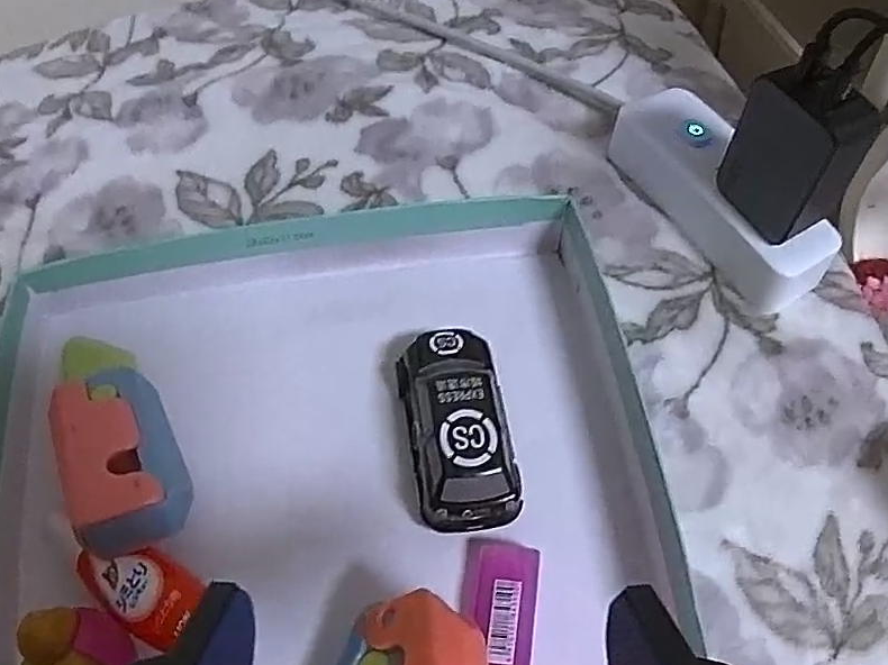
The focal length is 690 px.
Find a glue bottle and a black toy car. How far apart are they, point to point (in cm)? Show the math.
Glue bottle: at (148, 599), depth ≈ 19.6 cm
Black toy car: at (456, 431), depth ≈ 21.2 cm
Difference in the image plane ≈ 10.8 cm
Depth difference = 21.2 − 19.6 = 1.6 cm
Total distance = √(difference in the image plane² + depth difference²) = √(10.8² + 1.6²) = 10.9 cm
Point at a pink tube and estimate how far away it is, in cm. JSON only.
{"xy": [501, 599], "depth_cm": 20.5}
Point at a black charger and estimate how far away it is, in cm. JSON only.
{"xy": [737, 182], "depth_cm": 25.2}
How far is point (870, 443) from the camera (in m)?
0.24
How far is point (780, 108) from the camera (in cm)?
20.9
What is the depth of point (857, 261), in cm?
29.3
